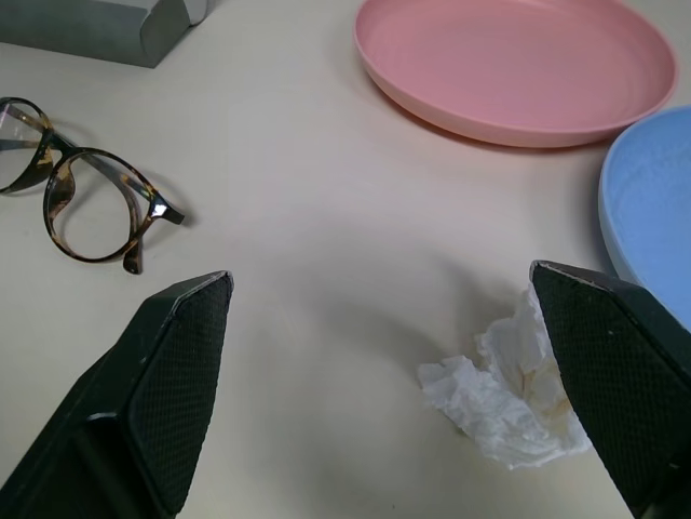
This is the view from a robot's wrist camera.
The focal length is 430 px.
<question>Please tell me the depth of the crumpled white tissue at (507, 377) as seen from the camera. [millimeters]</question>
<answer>about 142mm</answer>
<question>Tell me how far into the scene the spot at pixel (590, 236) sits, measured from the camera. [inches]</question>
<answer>about 7.5in</answer>
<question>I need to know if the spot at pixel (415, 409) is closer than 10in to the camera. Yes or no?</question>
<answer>yes</answer>
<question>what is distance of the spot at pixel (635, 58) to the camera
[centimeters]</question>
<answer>about 27.0cm</answer>
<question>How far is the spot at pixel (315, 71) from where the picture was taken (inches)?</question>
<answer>about 10.6in</answer>
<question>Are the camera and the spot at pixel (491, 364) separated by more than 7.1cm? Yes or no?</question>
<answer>yes</answer>
